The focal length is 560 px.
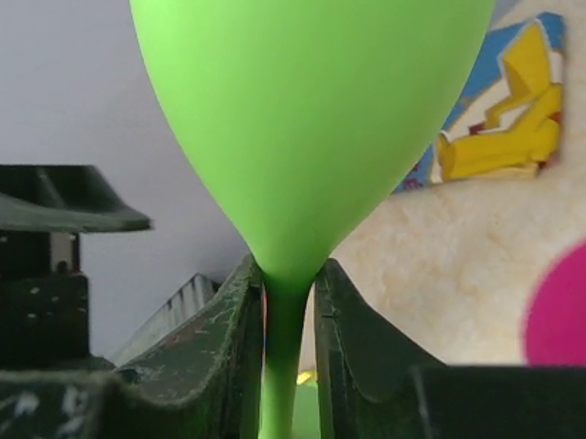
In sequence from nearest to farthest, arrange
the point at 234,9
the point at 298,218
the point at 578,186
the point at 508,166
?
the point at 234,9, the point at 298,218, the point at 578,186, the point at 508,166

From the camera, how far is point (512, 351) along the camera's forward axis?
19.83 inches

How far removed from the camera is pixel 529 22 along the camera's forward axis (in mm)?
615

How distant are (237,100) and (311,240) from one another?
34mm

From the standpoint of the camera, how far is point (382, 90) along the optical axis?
0.094 metres

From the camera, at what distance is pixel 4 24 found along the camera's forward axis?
608mm

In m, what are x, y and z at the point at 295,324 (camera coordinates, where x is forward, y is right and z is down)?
(0.128, 0.001, 0.023)

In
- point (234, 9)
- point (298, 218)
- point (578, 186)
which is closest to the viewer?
point (234, 9)

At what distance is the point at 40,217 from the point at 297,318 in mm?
129

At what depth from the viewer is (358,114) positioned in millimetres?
96

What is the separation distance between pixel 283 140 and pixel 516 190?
0.524m

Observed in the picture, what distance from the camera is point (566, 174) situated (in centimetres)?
53.5

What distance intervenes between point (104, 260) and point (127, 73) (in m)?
0.316

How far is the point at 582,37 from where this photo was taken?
0.584 metres

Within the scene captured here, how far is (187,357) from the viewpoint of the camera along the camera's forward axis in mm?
80

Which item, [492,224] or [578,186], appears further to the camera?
[492,224]

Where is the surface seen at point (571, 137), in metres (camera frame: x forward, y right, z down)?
(0.547, 0.280, -0.082)

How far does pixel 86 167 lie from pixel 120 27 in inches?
17.43

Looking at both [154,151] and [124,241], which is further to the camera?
[124,241]

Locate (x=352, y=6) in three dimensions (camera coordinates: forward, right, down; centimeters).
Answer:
(8.5, 0.9, -3.3)

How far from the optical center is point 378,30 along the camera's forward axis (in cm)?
8.8

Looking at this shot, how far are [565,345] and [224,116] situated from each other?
152 mm

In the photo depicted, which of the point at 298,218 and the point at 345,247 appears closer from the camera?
the point at 298,218
